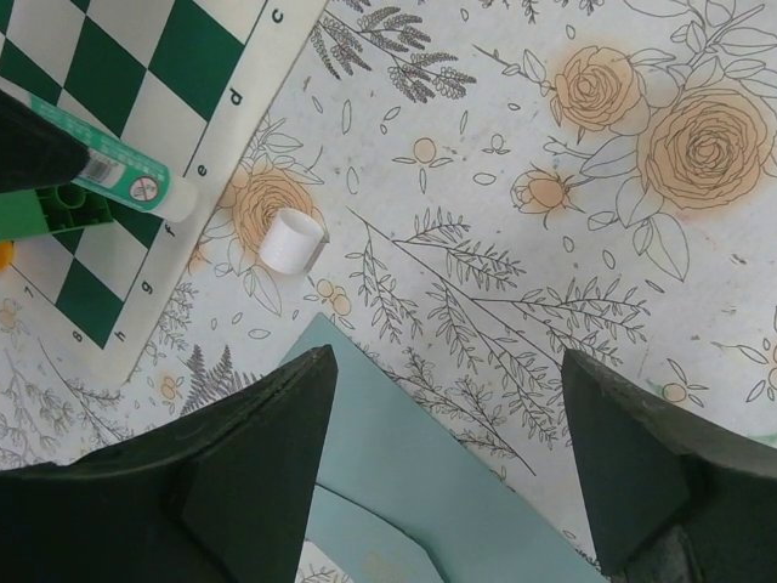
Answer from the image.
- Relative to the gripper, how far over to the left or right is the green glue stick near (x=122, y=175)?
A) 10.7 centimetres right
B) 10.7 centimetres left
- B) 10.7 centimetres left
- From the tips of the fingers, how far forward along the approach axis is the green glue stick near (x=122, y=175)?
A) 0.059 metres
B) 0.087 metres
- A) 0.059 metres
